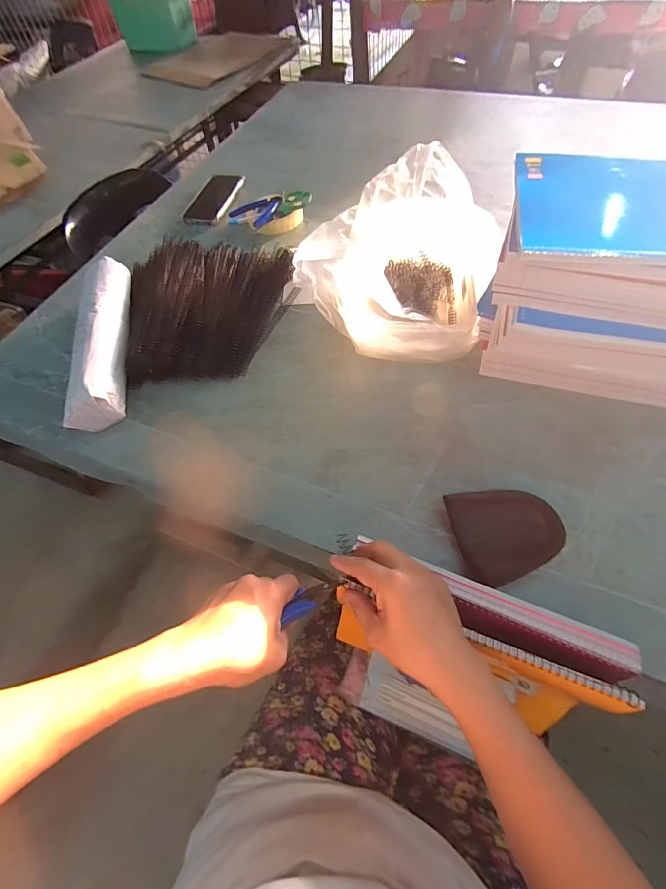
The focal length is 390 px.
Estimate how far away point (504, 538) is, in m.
0.383
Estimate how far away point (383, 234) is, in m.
0.507
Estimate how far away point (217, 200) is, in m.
0.807
